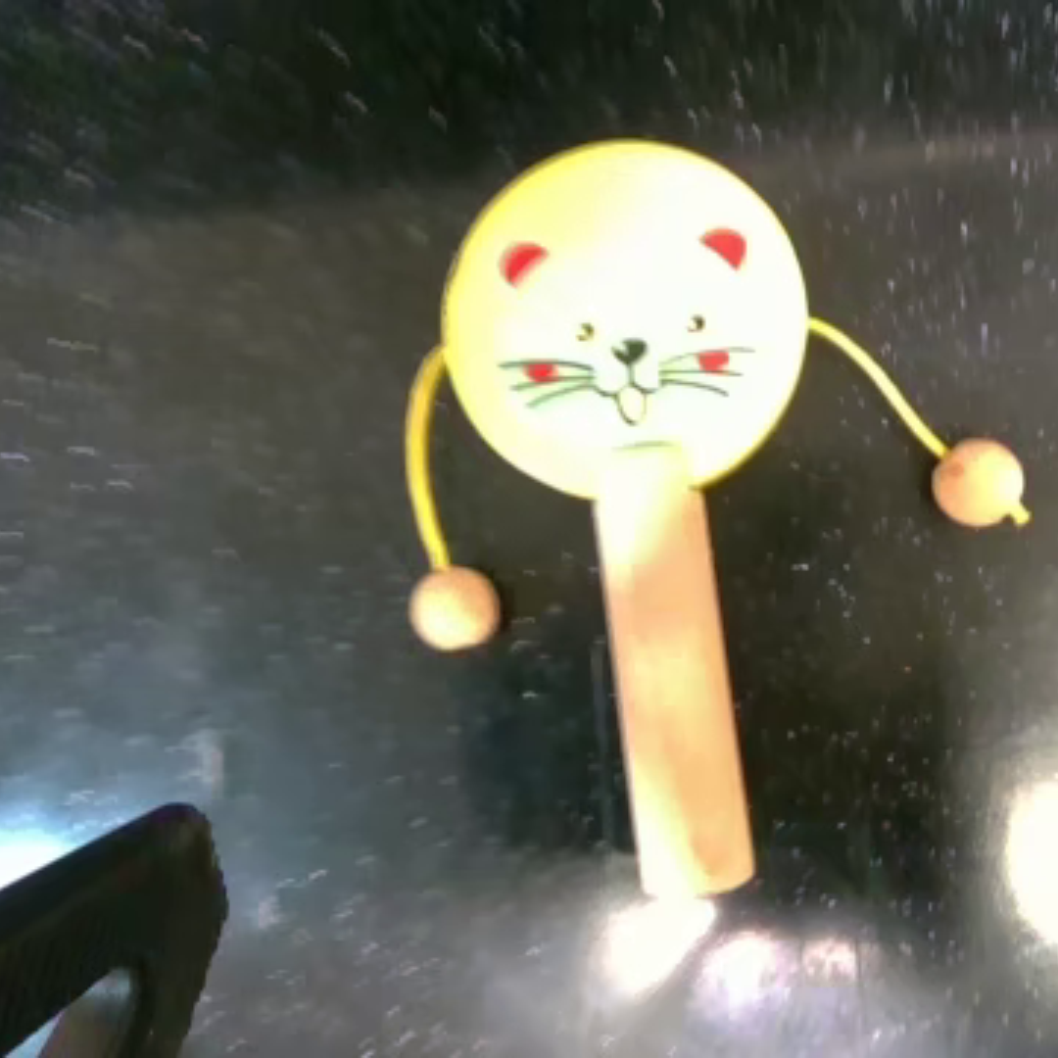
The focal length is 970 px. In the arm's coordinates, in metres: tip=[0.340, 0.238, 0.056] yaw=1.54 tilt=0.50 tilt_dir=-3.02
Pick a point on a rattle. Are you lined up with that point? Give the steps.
Rattle: at (621, 442)
Spot straight below the gripper: (693, 783)
Offset right in the image ~ -0.010 m
Offset up in the image ~ 0.042 m
Image right, in the arm's axes = (cos(yaw), sin(yaw)) = (cos(1.54), sin(1.54)) = (0.031, 1.000)
Image up, in the arm's axes = (-sin(yaw), cos(yaw)) = (-1.000, 0.031)
Move = offset right * image right + offset up * image up = -0.010 * (0.031, 1.000) + 0.042 * (-1.000, 0.031) = (-0.042, -0.009) m
Target = tip + move = (0.340, 0.238) + (-0.042, -0.009) = (0.298, 0.229) m
Length of the move = sqrt((-0.042)**2 + (-0.009)**2) = 0.043 m
Lined up (within 0.02 m)? 0.043 >= 0.02, so no
